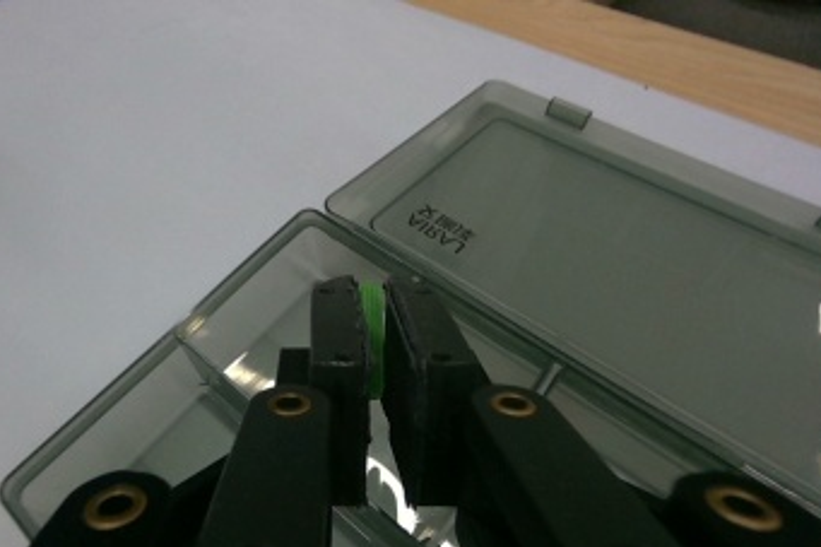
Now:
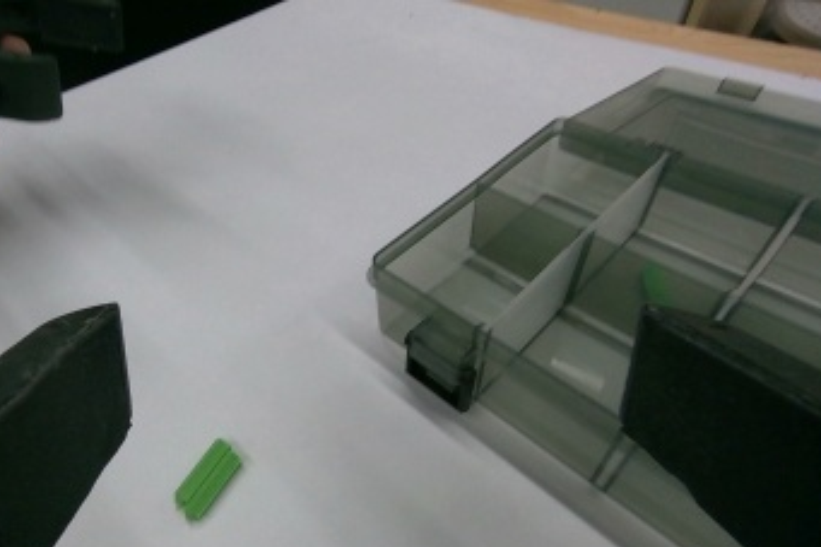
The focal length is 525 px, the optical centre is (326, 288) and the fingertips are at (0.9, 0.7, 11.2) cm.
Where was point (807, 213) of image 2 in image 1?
[559, 378]
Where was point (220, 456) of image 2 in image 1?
out of view
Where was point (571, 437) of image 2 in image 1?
out of view
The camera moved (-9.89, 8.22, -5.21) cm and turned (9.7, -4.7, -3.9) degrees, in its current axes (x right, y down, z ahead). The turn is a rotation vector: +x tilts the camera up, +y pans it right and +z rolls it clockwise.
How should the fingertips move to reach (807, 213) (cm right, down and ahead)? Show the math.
Same point in image 1: (559, 378)
Lens distortion: small
Without the rotation = (559, 378) rotated by (-9.7, 4.7, 3.9) degrees = (615, 498)
Shift in y = 498 - 213 = 285 px
Pixels from centre = 498 - 288 = 210 px
Depth = (focal length * move down - pixels from centre * move ahead) / shift = (525 * 8.22 - 210 * (-5.21)) / 285 = (4315.5 - (-1094.1)) / 285 = 5409.6 / 285 = 19.0 cm
Right of the camera ≈ 17.6 cm
Down from the camera ≈ -2.8 cm
From the fingertips = (right, down, depth) - fingertips = (17.6, -2.8, 19.0) - (0.9, 0.7, 11.2) = (16.7, -3.5, 7.8) cm
Between the fingers? no
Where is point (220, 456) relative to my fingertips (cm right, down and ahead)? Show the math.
Same point in image 1: out of view, so can't triangulate
Depth ≈ 18.3 cm
Right of the camera = (x - centre x) * depth / focal length = (220 - 326) * 18.3 / 525 = -3.7 cm
Down from the camera = (y - centre y) * depth / focal length = (456 - 288) * 18.3 / 525 = 5.9 cm
From the fingertips = (right, down, depth) - fingertips = (-3.7, 5.9, 18.3) - (0.9, 0.7, 11.2) = (-4.6, 5.2, 7.1) cm
Between the fingers? no
